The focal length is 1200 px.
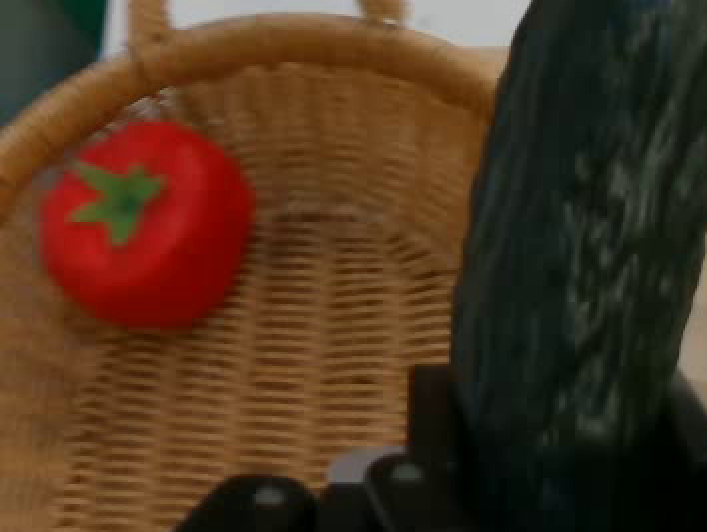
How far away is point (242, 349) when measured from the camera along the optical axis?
18.44 inches

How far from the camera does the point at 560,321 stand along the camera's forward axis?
0.149 metres

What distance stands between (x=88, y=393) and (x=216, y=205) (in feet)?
0.324

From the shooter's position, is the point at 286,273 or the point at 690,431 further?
the point at 286,273

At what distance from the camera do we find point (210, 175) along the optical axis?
17.22 inches

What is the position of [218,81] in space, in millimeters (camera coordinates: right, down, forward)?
(-52, -72, 464)

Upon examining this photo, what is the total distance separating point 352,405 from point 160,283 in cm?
8.3

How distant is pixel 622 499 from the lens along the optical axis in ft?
0.504

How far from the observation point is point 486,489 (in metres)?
0.156

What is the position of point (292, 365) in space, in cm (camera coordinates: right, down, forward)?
(-2.3, 3.8, 46.1)

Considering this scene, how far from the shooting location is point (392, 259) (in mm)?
468

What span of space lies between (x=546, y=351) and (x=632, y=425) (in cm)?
1.4

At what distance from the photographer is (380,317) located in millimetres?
459

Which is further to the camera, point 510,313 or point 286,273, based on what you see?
point 286,273

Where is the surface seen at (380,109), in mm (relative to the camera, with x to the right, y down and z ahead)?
(10, -61, 463)

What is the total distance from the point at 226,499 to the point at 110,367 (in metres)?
0.357

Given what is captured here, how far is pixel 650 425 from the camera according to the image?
0.509 feet

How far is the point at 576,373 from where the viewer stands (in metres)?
0.150

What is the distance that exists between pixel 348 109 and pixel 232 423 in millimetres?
129

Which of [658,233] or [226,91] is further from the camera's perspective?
[226,91]

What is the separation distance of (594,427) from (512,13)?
390mm
